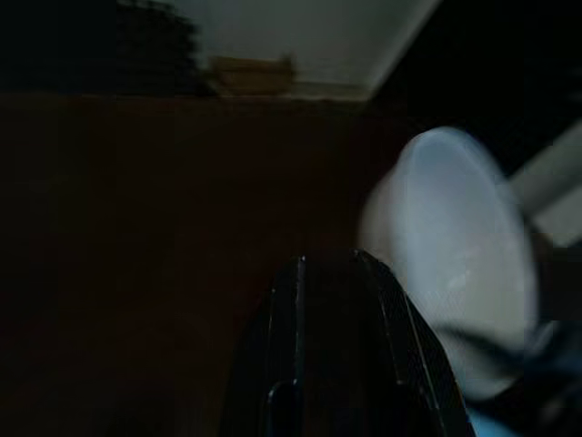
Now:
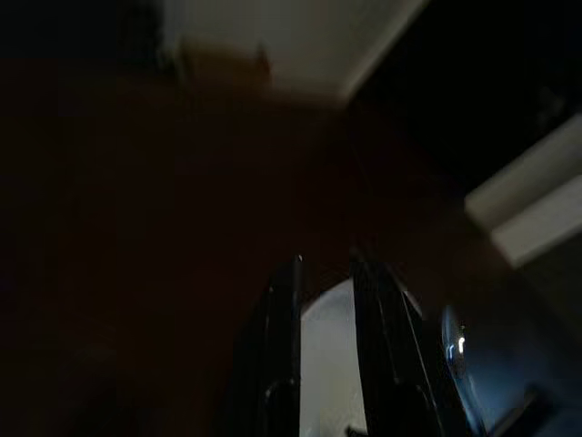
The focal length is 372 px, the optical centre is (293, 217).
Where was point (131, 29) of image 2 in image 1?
[183, 60]
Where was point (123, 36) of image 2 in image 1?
[176, 67]
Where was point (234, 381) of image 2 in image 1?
on the gripper
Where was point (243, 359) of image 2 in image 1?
on the gripper
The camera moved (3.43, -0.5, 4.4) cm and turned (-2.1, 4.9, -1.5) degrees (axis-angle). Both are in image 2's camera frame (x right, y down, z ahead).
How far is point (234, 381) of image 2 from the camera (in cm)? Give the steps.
Same point in image 1: it moves with the camera, so can't triangulate
Estimated depth ≈ 6.7 cm
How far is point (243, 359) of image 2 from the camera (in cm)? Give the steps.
Same point in image 1: it moves with the camera, so can't triangulate
Estimated depth ≈ 7.1 cm
